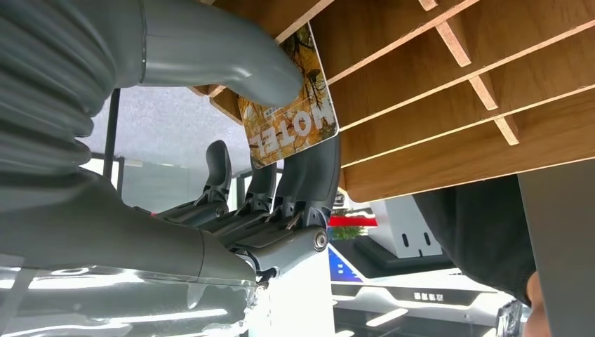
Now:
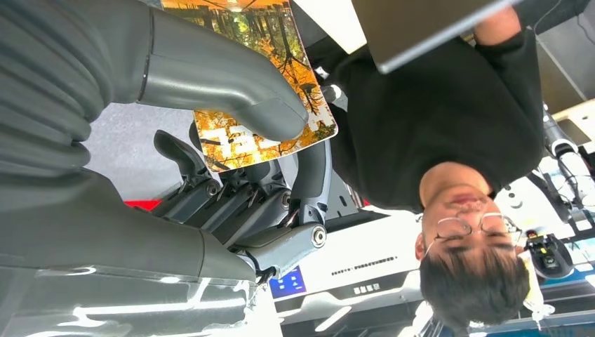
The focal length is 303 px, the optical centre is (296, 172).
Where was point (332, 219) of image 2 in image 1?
[412, 258]
